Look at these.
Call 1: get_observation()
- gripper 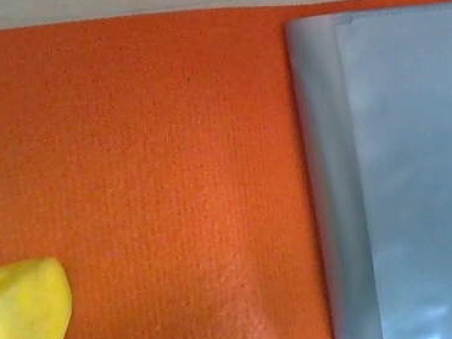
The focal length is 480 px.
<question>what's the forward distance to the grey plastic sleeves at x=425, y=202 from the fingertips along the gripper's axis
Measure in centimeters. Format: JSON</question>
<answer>{"value_cm": 3.5}</answer>
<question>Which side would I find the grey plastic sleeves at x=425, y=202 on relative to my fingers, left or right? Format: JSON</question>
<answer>{"value": "right"}</answer>
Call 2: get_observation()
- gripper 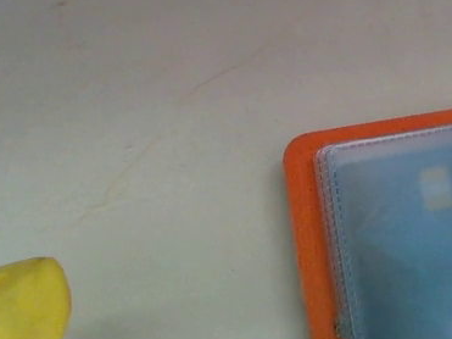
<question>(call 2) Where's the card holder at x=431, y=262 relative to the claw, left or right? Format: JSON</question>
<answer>{"value": "right"}</answer>
